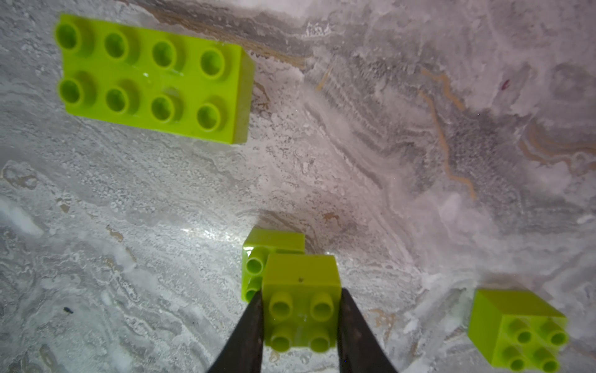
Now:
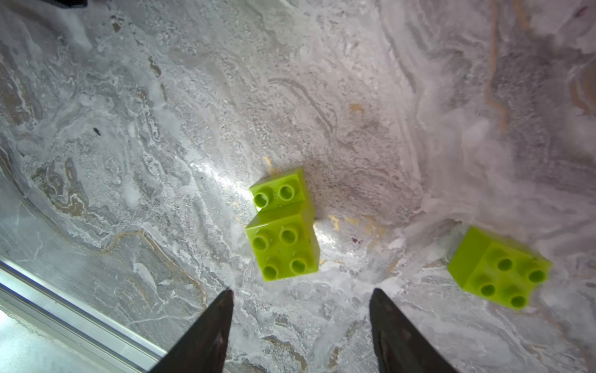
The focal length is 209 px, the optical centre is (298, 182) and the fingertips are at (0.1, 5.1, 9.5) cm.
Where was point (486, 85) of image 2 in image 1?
[445, 165]
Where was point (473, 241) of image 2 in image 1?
[484, 310]
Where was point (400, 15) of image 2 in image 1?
[345, 126]
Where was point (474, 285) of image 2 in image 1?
[502, 360]
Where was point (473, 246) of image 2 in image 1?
[487, 316]
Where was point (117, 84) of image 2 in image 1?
[79, 259]
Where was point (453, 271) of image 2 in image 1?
[475, 340]
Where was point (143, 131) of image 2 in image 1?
[119, 296]
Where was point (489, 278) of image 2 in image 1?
[514, 351]
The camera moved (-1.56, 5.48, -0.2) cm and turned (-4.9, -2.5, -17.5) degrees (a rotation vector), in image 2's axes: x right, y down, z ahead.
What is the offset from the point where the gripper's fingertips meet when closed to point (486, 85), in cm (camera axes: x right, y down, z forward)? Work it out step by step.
In image 1: (445, 165)
Lens distortion: small
Corrected for the turn = (445, 165) rotated by (4.9, 2.5, 17.5) degrees = (460, 194)
Parallax in y = 194 - 85 = 109 px
Pixels from centre = 194 - 182 = 12 px
Depth = (focal length * move down - pixels from centre * move ahead) / parallax = (209 * 5.48 - 12 * (-0.2)) / 109 = (1145.32 - (-2.4)) / 109 = 1147.72 / 109 = 10.5 cm
Right of the camera ≈ 9.5 cm
Down from the camera ≈ -4.6 cm
From the fingertips = (right, down, depth) - fingertips = (9.5, -4.6, 10.5) - (0.1, 5.1, 9.5) = (9.4, -9.7, 1.0) cm
Would the fingertips close on that exact spot? no
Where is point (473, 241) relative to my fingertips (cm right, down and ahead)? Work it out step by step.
In image 1: (484, 310)
Lens distortion: small
Corrected for the turn = (484, 310) rotated by (4.9, 2.5, 17.5) degrees = (445, 340)
Parallax in y = 340 - 241 = 99 px
Pixels from centre = 340 - 182 = 158 px
Depth = (focal length * move down - pixels from centre * move ahead) / parallax = (209 * 5.48 - 158 * (-0.2)) / 99 = (1145.32 - (-31.6)) / 99 = 1176.92 / 99 = 11.9 cm
Right of the camera ≈ 10.0 cm
Down from the camera ≈ 3.1 cm
From the fingertips = (right, down, depth) - fingertips = (10.0, 3.1, 11.9) - (0.1, 5.1, 9.5) = (9.9, -2.0, 2.4) cm
Would the fingertips close on that exact spot? no
